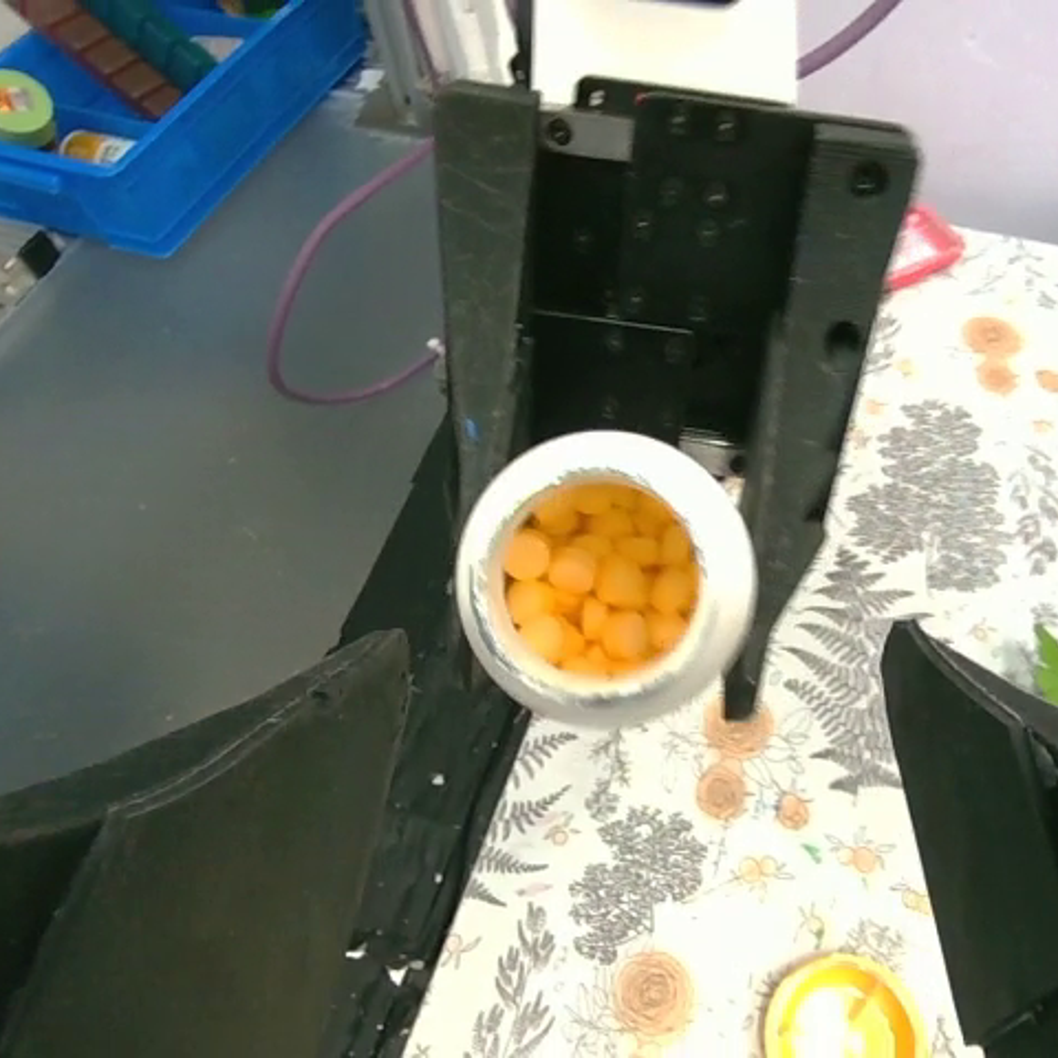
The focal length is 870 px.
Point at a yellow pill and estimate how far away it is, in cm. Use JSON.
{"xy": [530, 552], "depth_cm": 16.9}
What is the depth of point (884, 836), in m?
0.46
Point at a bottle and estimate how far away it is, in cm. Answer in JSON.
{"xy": [549, 677], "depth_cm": 14.6}
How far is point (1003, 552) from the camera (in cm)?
55.1
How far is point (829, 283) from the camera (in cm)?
18.0
